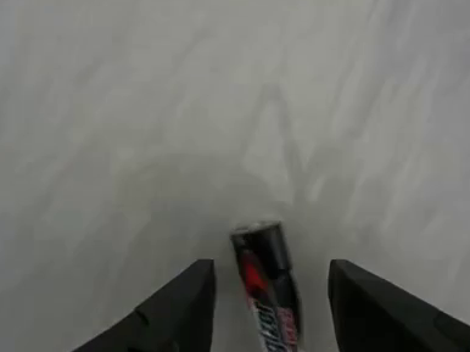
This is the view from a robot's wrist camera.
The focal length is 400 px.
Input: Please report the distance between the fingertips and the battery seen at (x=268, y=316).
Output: 1.3 centimeters
